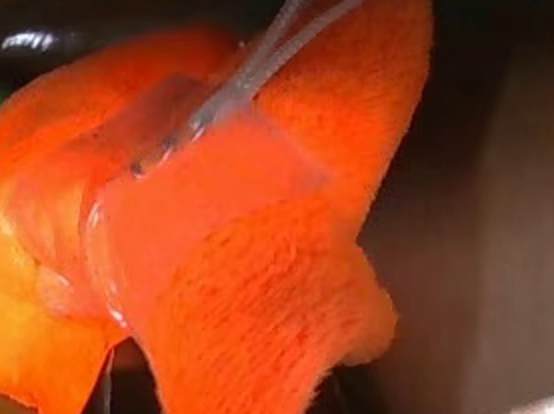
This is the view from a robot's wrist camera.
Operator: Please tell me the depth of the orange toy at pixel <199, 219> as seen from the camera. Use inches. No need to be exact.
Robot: 3 in.
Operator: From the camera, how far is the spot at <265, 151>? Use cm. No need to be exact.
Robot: 8 cm.
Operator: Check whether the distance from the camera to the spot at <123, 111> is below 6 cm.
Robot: No.
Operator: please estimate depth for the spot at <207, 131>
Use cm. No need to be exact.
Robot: 8 cm.
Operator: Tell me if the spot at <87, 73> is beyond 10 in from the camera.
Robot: No.
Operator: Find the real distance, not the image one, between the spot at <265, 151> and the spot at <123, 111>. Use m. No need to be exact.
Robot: 0.03 m.
